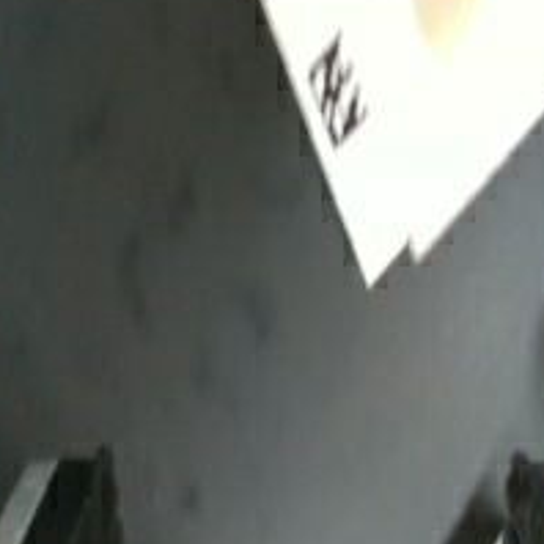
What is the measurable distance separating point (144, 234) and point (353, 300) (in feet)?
0.246

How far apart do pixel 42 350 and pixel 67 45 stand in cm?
6.1

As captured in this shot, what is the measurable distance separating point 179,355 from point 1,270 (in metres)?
0.062

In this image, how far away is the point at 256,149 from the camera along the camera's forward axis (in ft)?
0.477

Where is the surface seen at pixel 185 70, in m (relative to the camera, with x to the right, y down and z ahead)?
(-0.028, -0.037, 0.140)

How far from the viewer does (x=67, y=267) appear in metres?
0.151

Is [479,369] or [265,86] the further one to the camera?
[479,369]

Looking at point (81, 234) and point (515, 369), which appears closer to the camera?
point (81, 234)

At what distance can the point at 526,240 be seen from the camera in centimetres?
16.2

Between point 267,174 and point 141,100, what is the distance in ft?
0.141

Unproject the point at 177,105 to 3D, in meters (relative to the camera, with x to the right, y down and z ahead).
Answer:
(-0.031, -0.031, 0.142)

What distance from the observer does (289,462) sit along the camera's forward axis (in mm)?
169

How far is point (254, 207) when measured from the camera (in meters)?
0.149

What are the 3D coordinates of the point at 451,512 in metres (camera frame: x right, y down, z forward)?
(0.075, 0.056, 0.180)

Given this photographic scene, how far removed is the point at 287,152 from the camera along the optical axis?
14.6cm

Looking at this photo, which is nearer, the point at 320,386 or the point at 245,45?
the point at 245,45

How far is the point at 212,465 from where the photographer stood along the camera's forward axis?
167 millimetres

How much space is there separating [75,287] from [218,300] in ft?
0.160

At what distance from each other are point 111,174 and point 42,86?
0.025 m

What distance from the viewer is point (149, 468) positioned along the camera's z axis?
0.543ft

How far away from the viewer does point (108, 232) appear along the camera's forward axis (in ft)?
0.489
